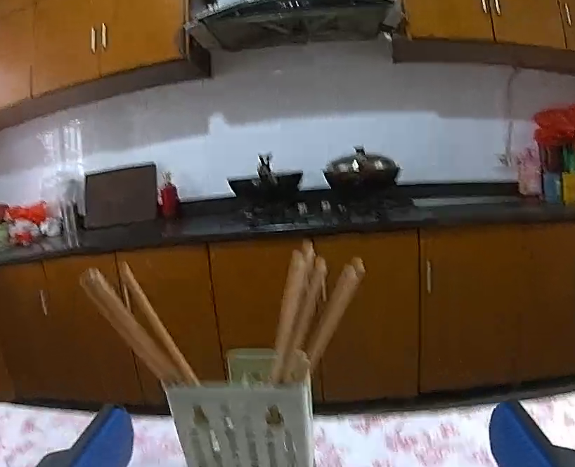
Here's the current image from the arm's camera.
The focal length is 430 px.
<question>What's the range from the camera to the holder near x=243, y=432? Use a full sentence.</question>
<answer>Seen from the camera, the holder near x=243, y=432 lies at a depth of 14 inches.</answer>
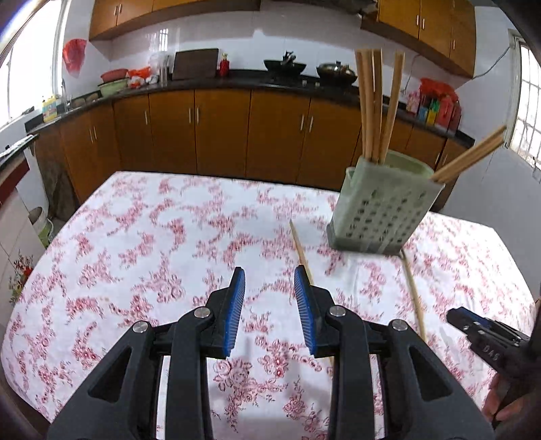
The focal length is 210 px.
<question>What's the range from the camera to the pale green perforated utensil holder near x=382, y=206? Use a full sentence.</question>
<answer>Seen from the camera, the pale green perforated utensil holder near x=382, y=206 lies at a depth of 9 inches.</answer>
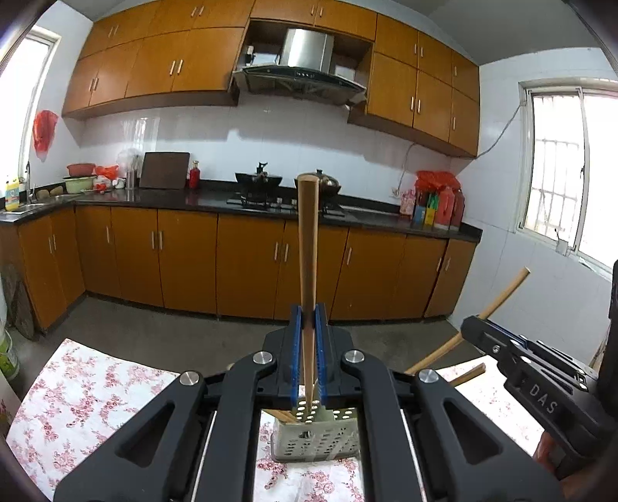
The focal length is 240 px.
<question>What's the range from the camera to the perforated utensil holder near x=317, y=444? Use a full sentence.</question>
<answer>Seen from the camera, the perforated utensil holder near x=317, y=444 lies at a depth of 9 inches.</answer>
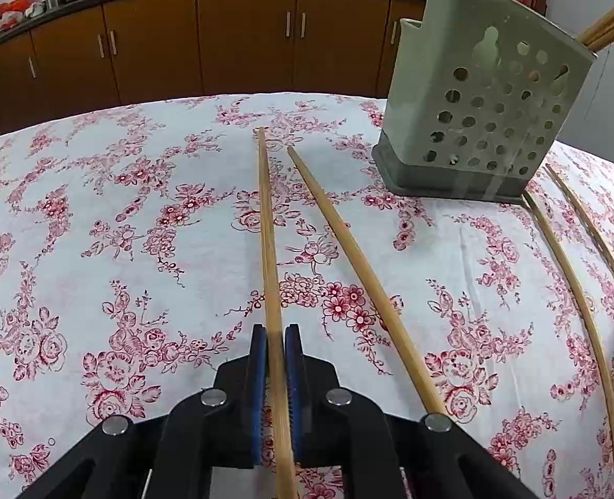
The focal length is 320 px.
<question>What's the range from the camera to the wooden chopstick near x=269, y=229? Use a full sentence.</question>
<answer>Seen from the camera, the wooden chopstick near x=269, y=229 lies at a depth of 7 inches.</answer>
